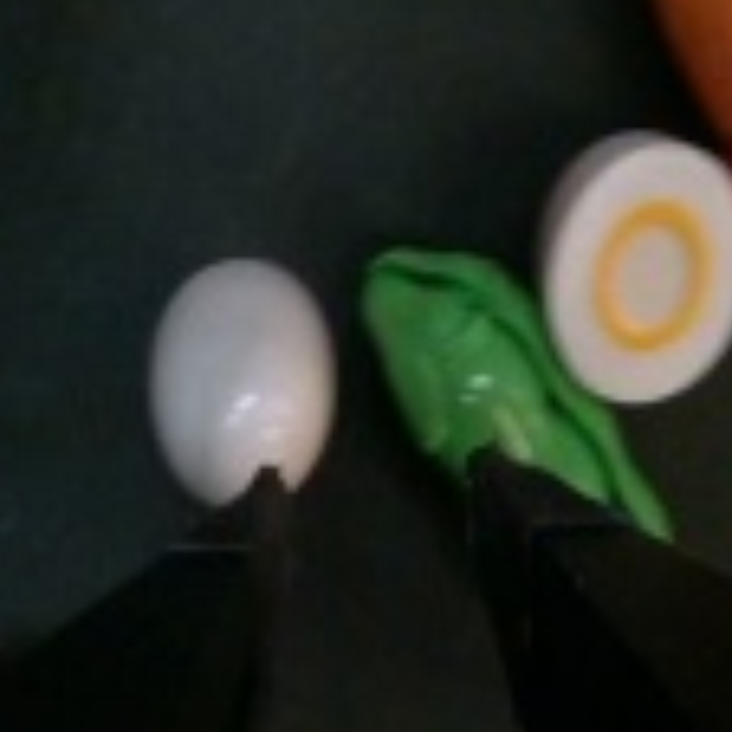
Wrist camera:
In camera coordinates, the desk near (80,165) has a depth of 20.6 cm.
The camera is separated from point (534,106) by 21.2 cm.
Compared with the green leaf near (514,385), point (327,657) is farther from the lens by 4.3 cm.
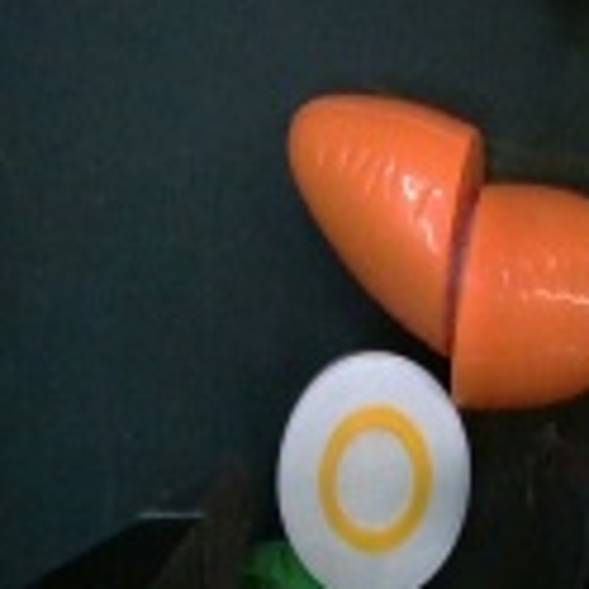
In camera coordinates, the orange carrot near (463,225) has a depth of 14.3 cm.
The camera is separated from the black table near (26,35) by 17.2 cm.
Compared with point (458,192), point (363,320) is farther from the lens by 3.3 cm.
